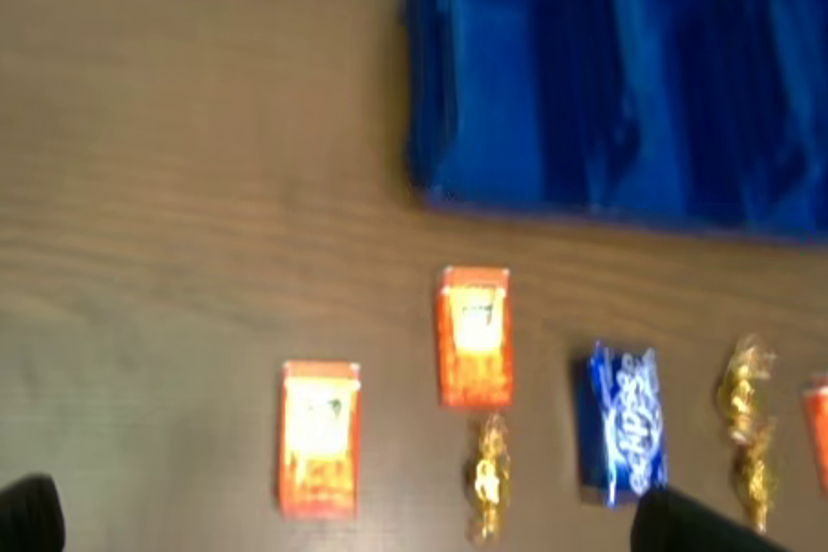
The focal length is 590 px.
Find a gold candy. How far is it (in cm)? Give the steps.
Position in the image: (490, 467)
Opposite edges: (488, 417), (488, 541)
Size in pixels = 541 - 417 = 124 px
Physical size ≈ 6.3 cm
Distance from the camera = focal length * physical size / size in pixels = 590 * 6.3 / 124 = 30.0 cm
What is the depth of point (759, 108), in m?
0.329
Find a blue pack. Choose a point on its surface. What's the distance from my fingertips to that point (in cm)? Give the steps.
Where the fingertips would meet: pixel (335, 517), depth ≈ 9.6 cm
Blue pack: pixel (622, 417), depth ≈ 31.0 cm
Ahead = object depth - fingertip depth = 31.0 - 9.6 = 21.4 cm
Right of the fingertips ≈ 15.1 cm
Down from the fingertips ≈ 2.7 cm
Total distance = sqrt(ahead^2 + right^2 + down^2) = sqrt(21.4^2 + 15.1^2 + 2.7^2) = 26.3 cm
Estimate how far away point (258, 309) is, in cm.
30.9
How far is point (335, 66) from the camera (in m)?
0.357
